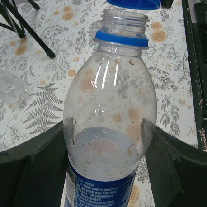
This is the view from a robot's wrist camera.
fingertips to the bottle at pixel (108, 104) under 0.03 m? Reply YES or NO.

NO.

